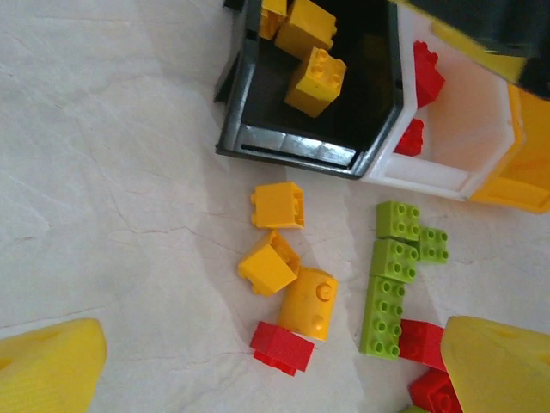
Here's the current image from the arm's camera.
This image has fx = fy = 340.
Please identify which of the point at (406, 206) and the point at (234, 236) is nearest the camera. the point at (234, 236)
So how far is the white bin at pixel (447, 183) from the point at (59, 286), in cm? approximately 31.0 centimetres
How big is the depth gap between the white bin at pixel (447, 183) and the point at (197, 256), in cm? approximately 6.1 centimetres
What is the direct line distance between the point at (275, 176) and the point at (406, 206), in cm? approximately 12.2 centimetres
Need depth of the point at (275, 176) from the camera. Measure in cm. approximately 27.6 centimetres
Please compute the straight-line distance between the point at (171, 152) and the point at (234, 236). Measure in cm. approximately 7.6 centimetres
